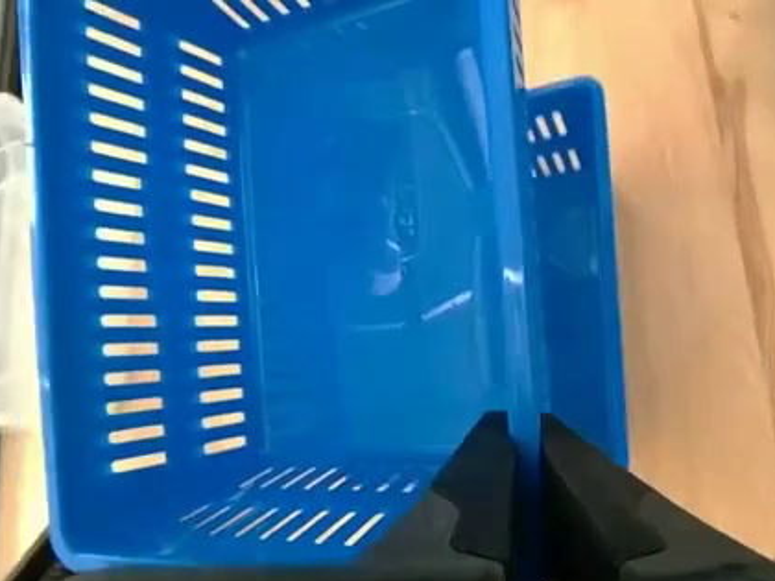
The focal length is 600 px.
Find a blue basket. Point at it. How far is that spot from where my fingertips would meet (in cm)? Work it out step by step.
Where the fingertips would meet: at (523, 442), depth: about 11.0 cm
Blue basket: at (292, 288), depth: about 18.4 cm
Forward = object depth - fingertip depth = 18.4 - 11.0 = 7.4 cm
Right of the fingertips: about -6.4 cm
Down from the fingertips: about -3.4 cm
Straight-line distance = sqrt(forward^2 + right^2 + down^2) = sqrt(7.4^2 + (-6.4)^2 + (-3.4)^2) = 10.4 cm
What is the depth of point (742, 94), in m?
0.256
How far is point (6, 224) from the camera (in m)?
0.428
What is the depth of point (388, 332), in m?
0.176
